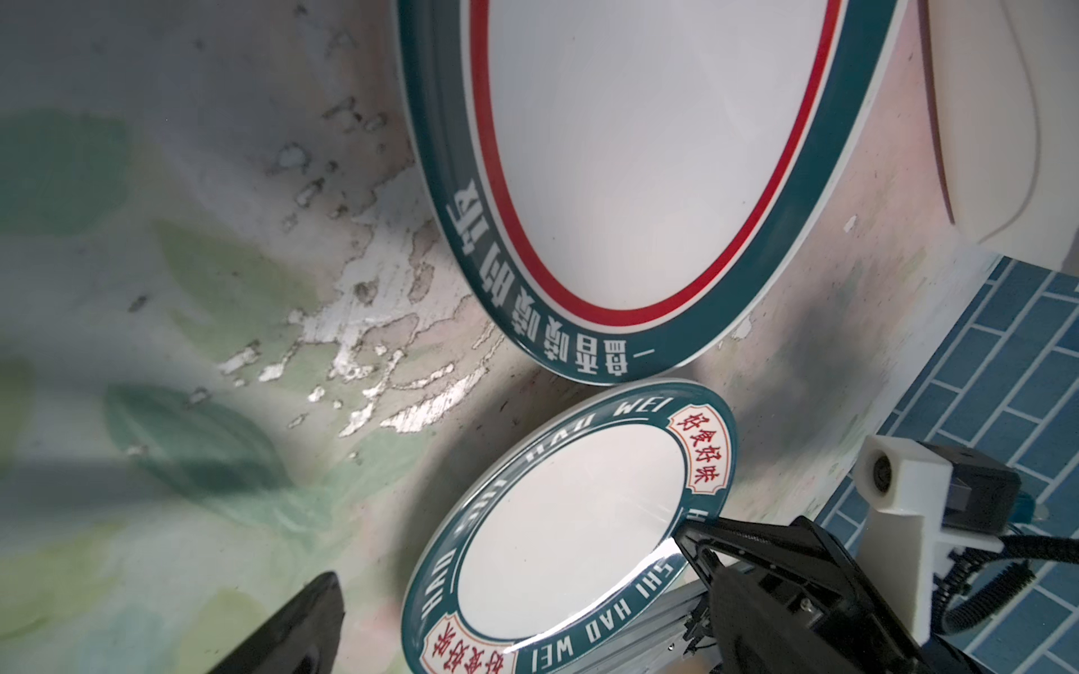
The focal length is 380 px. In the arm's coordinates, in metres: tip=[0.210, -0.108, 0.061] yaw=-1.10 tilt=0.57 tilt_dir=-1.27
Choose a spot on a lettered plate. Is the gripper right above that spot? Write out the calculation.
Lettered plate: at (552, 553)
Where the gripper would land: (440, 452)
Gap right in the picture ≈ 0.046 m
Gap up in the picture ≈ -0.081 m
Picture right, in the arm's axes = (cos(yaw), sin(yaw)) = (cos(-1.10), sin(-1.10)) = (0.454, -0.891)
Picture up, in the arm's axes = (-sin(yaw), cos(yaw)) = (0.891, 0.454)
Move = gap right × picture right + gap up × picture up = 0.046 × (0.454, -0.891) + (-0.081) × (0.891, 0.454) = (-0.051, -0.078) m
New position = tip + move = (0.210, -0.108) + (-0.051, -0.078) = (0.159, -0.186) m
Length of the move = √((-0.051)² + (-0.078)²) = 0.093 m
Lined up (within 0.02 m)? 0.093 ≥ 0.02, so no
